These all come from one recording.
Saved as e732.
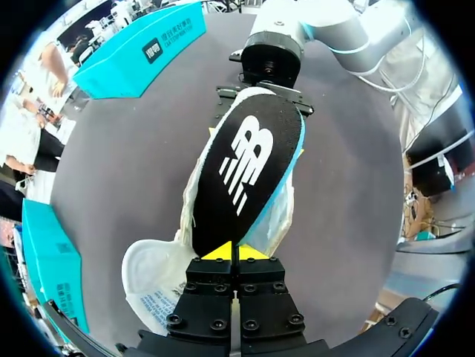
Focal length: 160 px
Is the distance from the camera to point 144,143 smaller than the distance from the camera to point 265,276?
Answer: Nope
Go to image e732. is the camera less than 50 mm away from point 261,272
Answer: Nope
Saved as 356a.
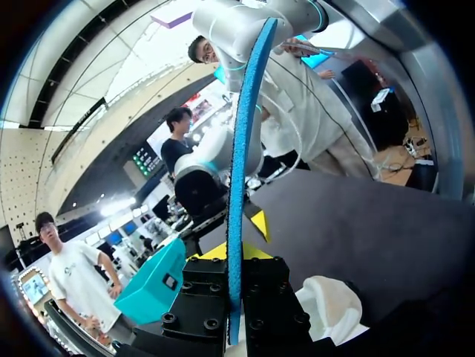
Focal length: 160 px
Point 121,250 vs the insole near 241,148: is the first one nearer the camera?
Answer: Nope
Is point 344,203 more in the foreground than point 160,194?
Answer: Yep
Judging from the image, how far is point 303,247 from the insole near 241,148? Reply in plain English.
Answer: 312 mm
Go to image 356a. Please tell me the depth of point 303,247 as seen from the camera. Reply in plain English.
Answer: 297 mm.
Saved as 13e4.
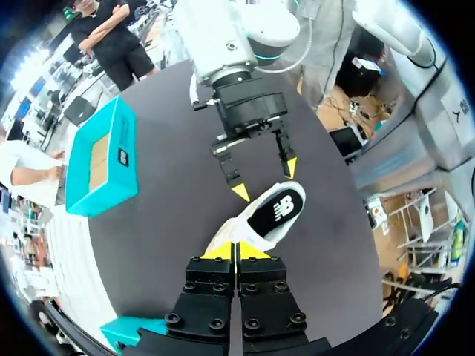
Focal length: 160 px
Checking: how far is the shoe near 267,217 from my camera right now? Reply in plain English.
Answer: About 326 mm.
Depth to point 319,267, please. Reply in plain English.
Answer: Its depth is about 334 mm.
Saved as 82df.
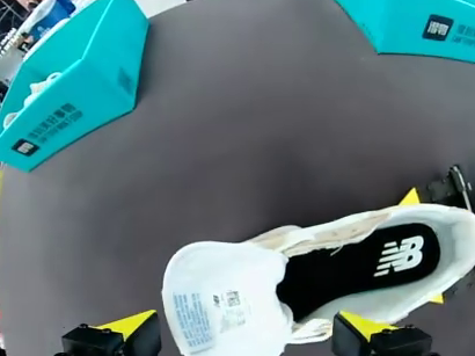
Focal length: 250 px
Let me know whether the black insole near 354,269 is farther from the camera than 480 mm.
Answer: Nope
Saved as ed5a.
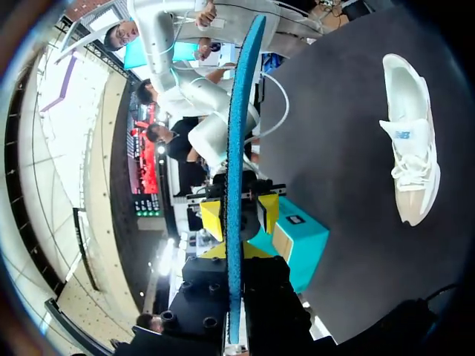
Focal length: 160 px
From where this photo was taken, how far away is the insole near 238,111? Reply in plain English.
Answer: Maybe 66 mm.
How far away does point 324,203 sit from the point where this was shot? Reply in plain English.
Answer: Roughly 436 mm.
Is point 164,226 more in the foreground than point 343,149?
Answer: Nope
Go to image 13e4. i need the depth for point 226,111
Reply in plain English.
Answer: About 177 mm from the camera.
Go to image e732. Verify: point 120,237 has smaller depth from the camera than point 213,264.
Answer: Nope
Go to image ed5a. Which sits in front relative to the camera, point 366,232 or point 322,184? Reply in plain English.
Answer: Point 366,232 is nearer the lens.
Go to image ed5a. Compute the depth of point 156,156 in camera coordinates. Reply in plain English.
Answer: About 5856 mm.
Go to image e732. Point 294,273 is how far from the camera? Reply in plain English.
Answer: Point 294,273 sits about 186 mm away.
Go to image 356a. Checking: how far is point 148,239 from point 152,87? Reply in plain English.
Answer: Somewhere around 5421 mm.
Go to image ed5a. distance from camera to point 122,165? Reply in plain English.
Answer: I'd say 4901 mm.
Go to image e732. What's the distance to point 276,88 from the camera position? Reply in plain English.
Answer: Approximately 172 mm.
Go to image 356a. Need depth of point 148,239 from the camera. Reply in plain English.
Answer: The camera is 4543 mm from point 148,239.
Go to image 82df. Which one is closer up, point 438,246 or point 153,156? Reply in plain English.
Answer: The closer one is point 438,246.
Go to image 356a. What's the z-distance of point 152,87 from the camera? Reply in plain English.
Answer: It's roughly 4350 mm from the lens.
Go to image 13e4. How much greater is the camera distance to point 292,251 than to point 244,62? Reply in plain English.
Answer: My estimate is 188 mm.
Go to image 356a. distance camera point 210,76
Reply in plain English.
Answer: Somewhere near 5428 mm.
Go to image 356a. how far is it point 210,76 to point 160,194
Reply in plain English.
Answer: About 5455 mm, straight-line.
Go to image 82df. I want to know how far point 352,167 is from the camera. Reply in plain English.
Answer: That's 268 mm.
